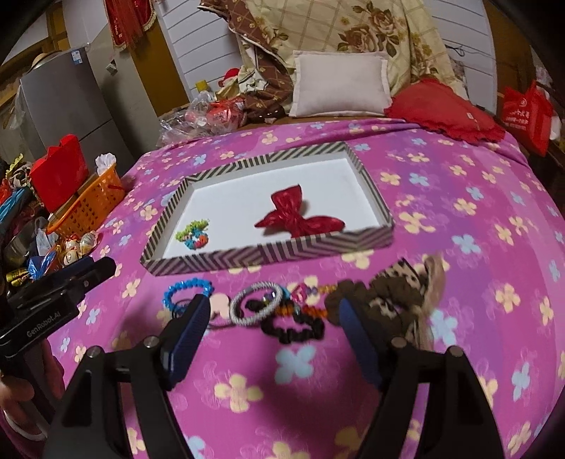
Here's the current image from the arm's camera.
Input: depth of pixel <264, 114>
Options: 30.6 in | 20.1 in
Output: 30.6 in
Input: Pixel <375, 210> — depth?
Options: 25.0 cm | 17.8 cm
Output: 25.0 cm
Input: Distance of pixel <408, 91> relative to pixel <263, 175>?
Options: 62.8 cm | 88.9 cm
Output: 62.8 cm
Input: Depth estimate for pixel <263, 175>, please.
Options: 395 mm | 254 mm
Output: 395 mm
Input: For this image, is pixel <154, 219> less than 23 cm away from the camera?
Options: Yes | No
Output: No
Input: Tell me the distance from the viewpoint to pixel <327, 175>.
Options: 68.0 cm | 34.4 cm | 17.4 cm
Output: 34.4 cm
